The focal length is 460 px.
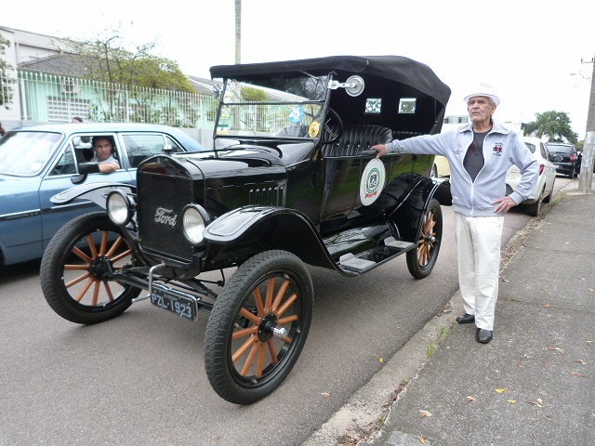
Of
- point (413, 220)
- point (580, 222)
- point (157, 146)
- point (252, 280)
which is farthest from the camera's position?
point (580, 222)

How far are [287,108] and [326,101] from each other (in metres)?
0.39

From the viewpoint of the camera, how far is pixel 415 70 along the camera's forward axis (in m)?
4.48

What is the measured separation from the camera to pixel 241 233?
251 cm

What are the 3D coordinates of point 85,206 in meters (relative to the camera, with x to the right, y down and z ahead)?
(-2.35, -0.18, 5.14)

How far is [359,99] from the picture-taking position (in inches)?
201

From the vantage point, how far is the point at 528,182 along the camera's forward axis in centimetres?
344

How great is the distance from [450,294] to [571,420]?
2.17 metres

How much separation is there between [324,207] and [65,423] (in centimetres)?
242

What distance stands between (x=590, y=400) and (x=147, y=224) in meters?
3.06

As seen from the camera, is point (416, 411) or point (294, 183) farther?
point (294, 183)

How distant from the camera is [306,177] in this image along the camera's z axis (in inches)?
145

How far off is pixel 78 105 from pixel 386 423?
11219mm

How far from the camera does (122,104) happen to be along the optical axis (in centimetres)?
1170

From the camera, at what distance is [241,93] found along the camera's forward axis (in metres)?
4.37

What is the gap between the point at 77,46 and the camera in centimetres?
1452

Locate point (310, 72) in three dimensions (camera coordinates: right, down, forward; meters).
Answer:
(0.11, -1.25, 3.83)

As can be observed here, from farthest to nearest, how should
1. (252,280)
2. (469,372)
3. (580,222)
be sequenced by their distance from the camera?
(580,222) → (469,372) → (252,280)

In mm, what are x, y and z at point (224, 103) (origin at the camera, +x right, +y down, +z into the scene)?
(-689, -1128, 4379)

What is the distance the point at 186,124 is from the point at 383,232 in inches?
382

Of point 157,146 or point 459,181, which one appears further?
point 157,146

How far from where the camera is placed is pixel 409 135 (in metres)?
5.64
